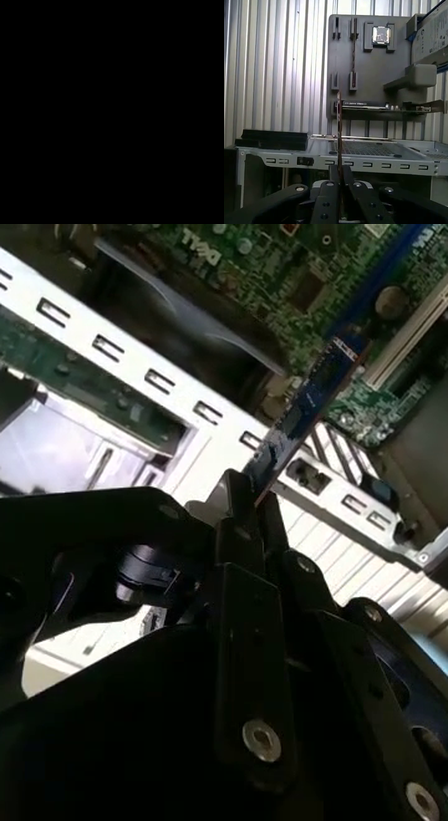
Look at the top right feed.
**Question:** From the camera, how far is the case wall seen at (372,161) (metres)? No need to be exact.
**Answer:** Around 0.22 metres

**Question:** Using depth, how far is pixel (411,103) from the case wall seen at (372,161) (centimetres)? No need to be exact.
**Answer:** Around 18 centimetres

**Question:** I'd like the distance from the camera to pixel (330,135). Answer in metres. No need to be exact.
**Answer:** Around 0.38 metres

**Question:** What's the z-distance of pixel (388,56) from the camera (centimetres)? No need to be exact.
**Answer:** Around 38 centimetres

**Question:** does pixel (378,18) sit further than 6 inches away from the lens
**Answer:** Yep

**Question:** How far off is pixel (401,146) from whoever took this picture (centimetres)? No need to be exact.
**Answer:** Around 30 centimetres

